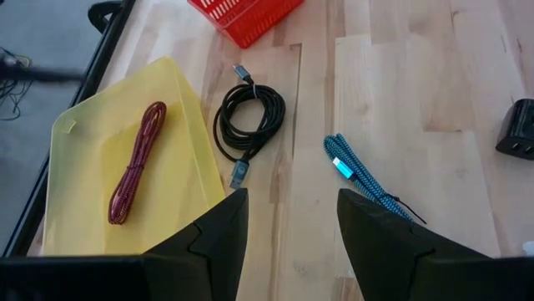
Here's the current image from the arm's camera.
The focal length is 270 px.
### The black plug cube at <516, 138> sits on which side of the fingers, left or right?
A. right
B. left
A

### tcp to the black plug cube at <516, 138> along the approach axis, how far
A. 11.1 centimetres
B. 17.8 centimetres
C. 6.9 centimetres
A

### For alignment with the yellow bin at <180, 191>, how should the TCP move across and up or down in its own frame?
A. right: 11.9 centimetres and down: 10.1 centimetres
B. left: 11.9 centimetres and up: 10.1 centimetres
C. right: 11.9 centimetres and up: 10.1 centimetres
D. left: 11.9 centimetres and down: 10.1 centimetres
D

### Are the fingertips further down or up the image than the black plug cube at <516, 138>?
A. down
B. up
A

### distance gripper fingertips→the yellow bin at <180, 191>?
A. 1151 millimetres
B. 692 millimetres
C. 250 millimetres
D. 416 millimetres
C

